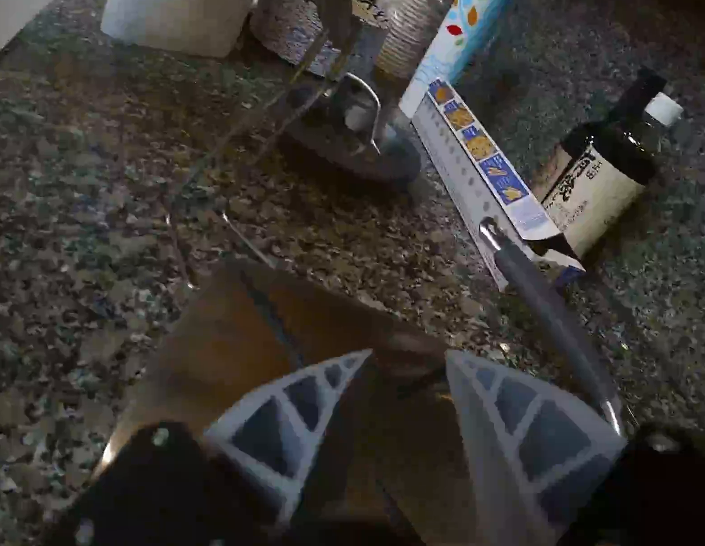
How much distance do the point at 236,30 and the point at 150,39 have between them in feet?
0.318

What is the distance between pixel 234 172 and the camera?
1.115 feet

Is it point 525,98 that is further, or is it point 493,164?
point 525,98

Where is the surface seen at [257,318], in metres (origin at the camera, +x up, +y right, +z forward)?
(-0.024, -0.050, 0.235)

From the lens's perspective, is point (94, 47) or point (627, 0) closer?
point (94, 47)

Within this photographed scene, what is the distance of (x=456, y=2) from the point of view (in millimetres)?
505

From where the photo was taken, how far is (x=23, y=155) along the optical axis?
25.9 centimetres

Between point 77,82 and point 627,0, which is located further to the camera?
point 627,0

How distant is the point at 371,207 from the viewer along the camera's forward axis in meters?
0.385

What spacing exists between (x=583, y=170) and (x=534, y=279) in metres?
0.175

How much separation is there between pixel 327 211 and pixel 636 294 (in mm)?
349

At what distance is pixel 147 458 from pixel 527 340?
0.322 m

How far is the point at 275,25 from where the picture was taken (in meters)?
0.509

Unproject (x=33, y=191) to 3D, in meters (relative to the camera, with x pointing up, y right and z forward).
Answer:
(0.045, -0.187, 0.245)

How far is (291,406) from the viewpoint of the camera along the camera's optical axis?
93 mm

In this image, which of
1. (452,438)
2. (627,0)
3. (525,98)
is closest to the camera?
(452,438)

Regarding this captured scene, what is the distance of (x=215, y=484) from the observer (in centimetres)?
7.0

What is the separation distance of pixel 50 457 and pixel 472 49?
0.575 meters

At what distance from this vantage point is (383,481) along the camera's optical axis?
0.648ft

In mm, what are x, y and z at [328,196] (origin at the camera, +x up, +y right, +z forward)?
(64, -22, 369)

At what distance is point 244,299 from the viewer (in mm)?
241

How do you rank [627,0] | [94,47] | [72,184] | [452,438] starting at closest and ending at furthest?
1. [452,438]
2. [72,184]
3. [94,47]
4. [627,0]

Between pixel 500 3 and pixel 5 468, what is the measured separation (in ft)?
2.000
